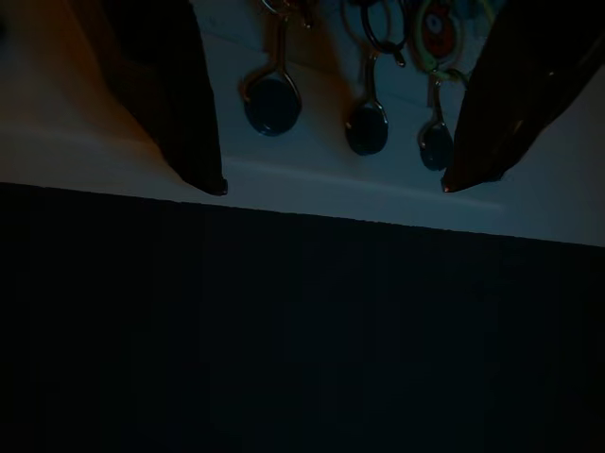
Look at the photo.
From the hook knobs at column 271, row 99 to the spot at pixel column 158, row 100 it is 6 centimetres.
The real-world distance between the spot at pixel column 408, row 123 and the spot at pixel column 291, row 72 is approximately 6 centimetres.
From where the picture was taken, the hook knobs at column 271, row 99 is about 12 centimetres away.
